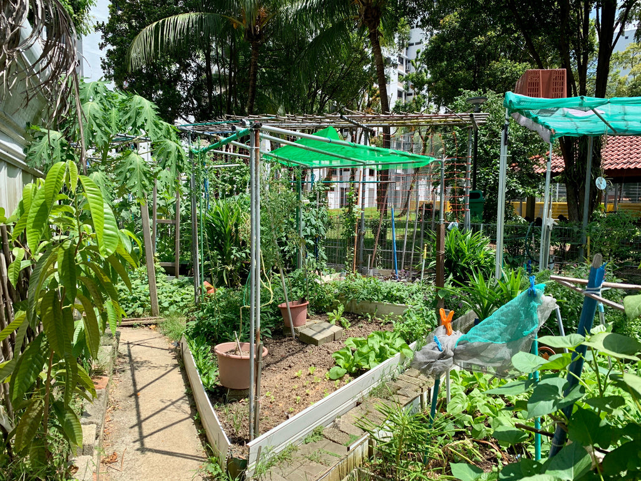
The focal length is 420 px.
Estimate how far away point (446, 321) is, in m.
2.36
